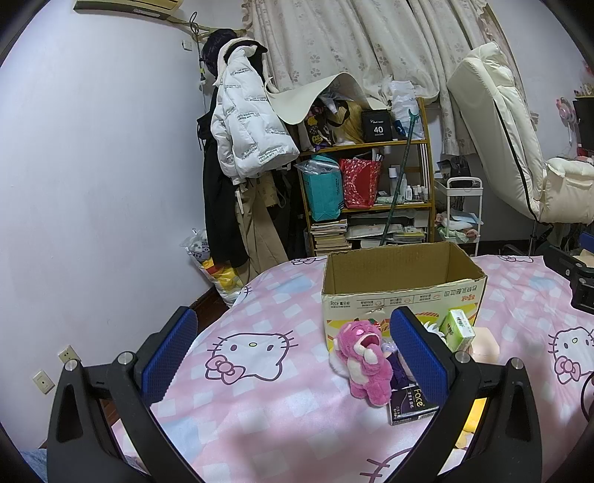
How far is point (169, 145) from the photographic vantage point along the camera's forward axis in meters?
1.05

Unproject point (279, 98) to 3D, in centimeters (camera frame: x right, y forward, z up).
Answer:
(-7.4, 103.4, 75.4)

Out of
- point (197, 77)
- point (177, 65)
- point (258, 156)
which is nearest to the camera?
point (258, 156)

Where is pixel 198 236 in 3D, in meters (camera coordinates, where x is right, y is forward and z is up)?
(-0.522, 1.175, 0.030)

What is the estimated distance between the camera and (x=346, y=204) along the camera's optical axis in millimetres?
1154

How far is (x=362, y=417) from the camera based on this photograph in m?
0.21

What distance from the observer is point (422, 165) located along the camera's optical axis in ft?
3.68

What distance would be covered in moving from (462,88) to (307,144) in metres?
0.87

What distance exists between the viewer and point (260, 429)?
0.22 metres

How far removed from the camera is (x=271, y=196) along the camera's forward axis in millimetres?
1205

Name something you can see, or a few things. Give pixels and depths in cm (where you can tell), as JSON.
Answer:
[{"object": "peach soft block", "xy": [485, 344]}, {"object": "pink plush bear", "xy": [366, 362], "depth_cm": 21.5}, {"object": "bedspread", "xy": [260, 390], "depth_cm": 28.1}, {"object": "green tissue pack", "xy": [459, 329], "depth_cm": 21.9}, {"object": "empty open cardboard box", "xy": [403, 282], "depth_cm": 40.3}, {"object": "cluttered shelf", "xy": [371, 178], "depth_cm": 106.1}]

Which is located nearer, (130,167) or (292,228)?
(130,167)

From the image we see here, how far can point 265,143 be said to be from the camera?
82.0 cm

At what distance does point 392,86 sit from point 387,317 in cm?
110.6

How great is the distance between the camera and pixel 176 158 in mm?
1097

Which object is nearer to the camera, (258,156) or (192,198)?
(258,156)

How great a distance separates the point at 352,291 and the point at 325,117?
0.92 m

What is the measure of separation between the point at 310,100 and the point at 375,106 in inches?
15.05
